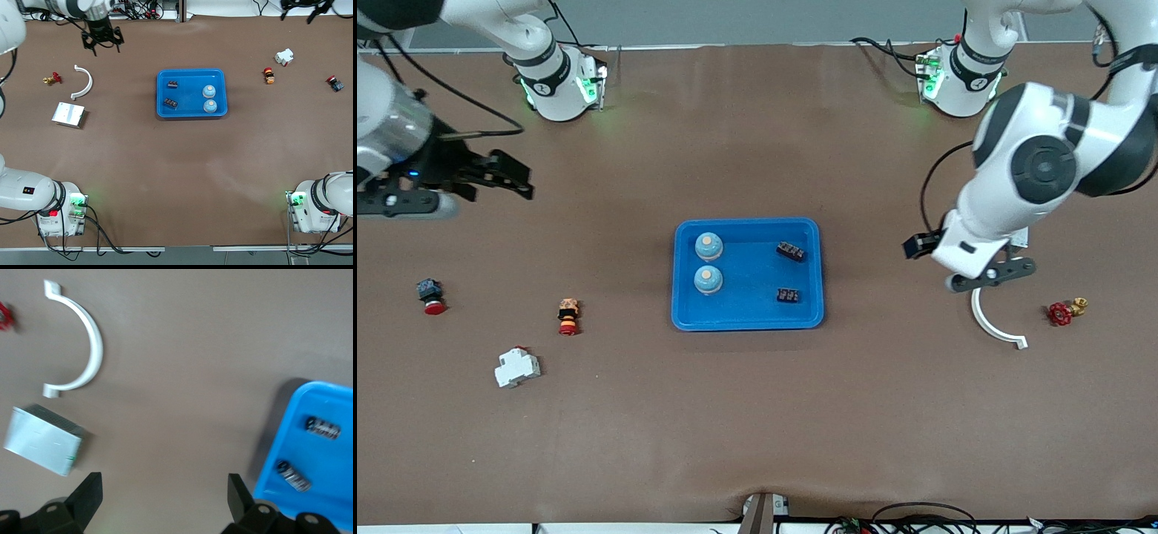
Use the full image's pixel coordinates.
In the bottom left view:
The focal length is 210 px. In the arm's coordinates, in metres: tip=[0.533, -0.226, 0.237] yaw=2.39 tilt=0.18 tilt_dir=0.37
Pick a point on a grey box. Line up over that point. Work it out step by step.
Grey box: at (45, 447)
Going straight down, the gripper lands at: (182, 404)
Offset right in the picture: about -0.266 m
Offset up in the picture: about -0.077 m
Picture right, in the arm's axes = (cos(yaw), sin(yaw)) = (cos(2.39), sin(2.39)) = (-0.731, 0.683)
Picture up, in the arm's axes = (-sin(yaw), cos(yaw)) = (-0.683, -0.731)
Move = offset right * picture right + offset up * picture up = -0.266 * (-0.731, 0.683) + (-0.077) * (-0.683, -0.731) = (0.247, -0.125) m
Target = tip + move = (0.533, -0.226) + (0.247, -0.125) = (0.780, -0.351) m
Length of the move = sqrt(0.247^2 + (-0.125)^2) = 0.277 m
Lined up to begin with (within 0.02 m)? 0.277 >= 0.02, so no
